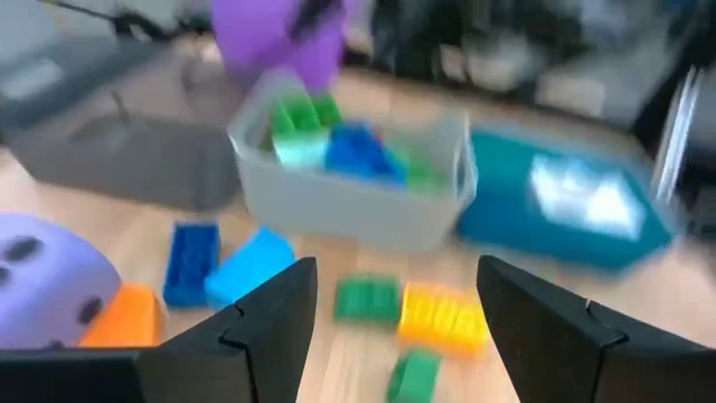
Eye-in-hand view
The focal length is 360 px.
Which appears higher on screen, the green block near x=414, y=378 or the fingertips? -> The fingertips.
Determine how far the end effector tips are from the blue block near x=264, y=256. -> Roughly 7.0 inches.
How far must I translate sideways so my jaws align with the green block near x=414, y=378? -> 0.9 inches to the right.
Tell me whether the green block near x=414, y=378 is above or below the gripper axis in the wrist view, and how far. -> 4.9 inches down.
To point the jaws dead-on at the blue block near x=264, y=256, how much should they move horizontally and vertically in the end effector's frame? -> 3.2 inches to the left and 2.8 inches down.
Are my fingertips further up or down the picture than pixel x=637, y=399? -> Up.
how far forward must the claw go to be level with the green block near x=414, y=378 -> Roughly 3.1 inches.
